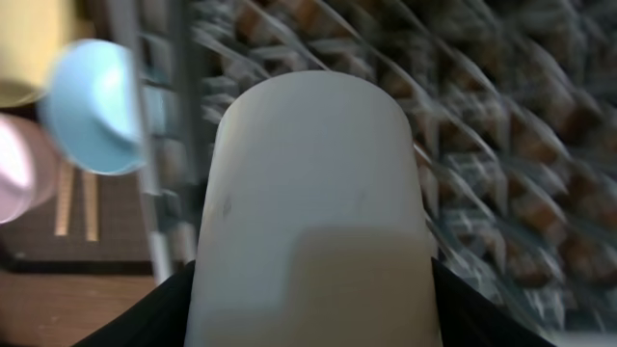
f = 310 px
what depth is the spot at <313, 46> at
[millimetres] 273 millimetres
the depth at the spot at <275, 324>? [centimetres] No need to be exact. 6 centimetres
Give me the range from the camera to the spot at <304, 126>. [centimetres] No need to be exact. 8 centimetres
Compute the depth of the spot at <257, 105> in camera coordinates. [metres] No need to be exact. 0.09 metres
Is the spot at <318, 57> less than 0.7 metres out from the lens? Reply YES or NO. YES
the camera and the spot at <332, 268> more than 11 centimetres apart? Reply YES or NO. NO
